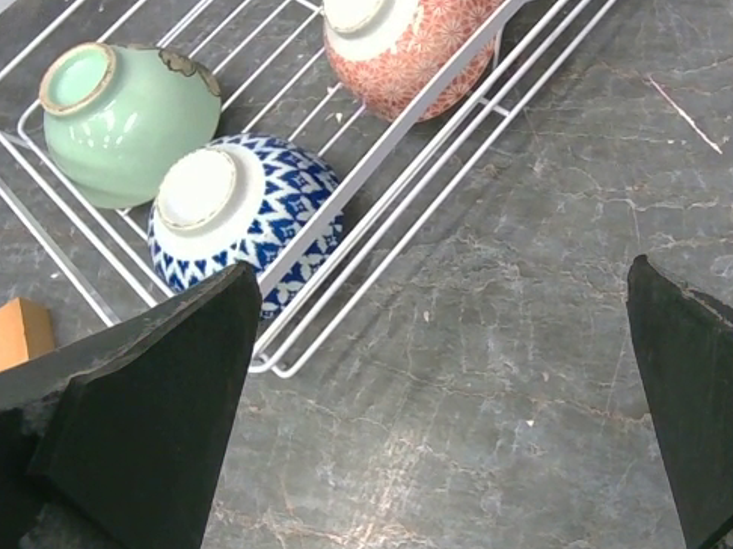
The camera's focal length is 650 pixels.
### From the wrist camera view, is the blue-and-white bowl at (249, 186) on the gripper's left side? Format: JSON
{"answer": true}

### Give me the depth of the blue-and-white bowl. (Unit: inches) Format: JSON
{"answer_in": 13.4}

